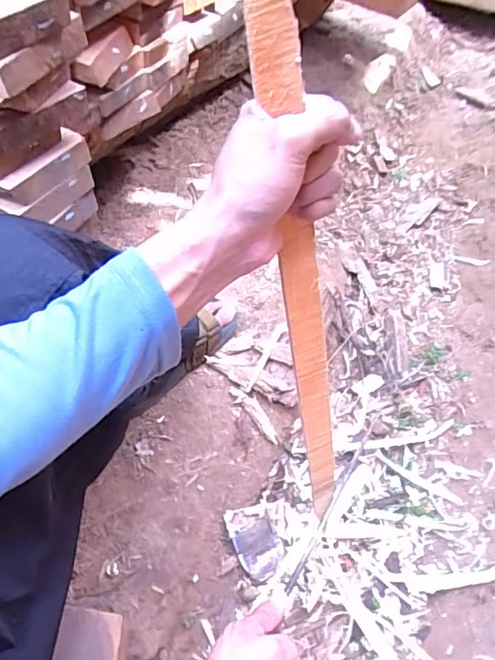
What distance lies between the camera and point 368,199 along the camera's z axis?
49.82 inches

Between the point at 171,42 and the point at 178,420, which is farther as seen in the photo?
the point at 171,42

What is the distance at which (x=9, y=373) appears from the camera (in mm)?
298

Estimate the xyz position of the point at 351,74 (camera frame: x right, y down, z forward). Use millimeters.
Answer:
(274, -672, 1420)

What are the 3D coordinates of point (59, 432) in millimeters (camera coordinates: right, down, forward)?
(-114, 62, 307)

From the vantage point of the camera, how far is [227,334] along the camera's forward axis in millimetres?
862

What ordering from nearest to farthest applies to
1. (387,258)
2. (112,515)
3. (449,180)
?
(112,515), (387,258), (449,180)

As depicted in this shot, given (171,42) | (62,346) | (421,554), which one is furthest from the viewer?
(171,42)

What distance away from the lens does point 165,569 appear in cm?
66.6

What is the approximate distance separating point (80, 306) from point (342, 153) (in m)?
1.137

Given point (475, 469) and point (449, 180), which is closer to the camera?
point (475, 469)

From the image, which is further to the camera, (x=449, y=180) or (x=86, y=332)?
(x=449, y=180)

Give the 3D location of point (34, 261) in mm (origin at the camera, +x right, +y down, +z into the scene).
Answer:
(-149, -47, 360)

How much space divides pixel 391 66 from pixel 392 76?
0.091 ft

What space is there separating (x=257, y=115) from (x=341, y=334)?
2.313 feet

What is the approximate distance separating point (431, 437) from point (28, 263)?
0.754 m

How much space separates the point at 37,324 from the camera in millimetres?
314

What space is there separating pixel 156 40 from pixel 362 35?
0.879 m

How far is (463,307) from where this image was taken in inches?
43.12

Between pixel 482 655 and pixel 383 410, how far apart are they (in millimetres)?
393

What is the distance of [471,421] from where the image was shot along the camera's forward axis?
89.5cm

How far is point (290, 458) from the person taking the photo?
822 millimetres

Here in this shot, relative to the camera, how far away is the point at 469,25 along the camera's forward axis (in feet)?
5.731
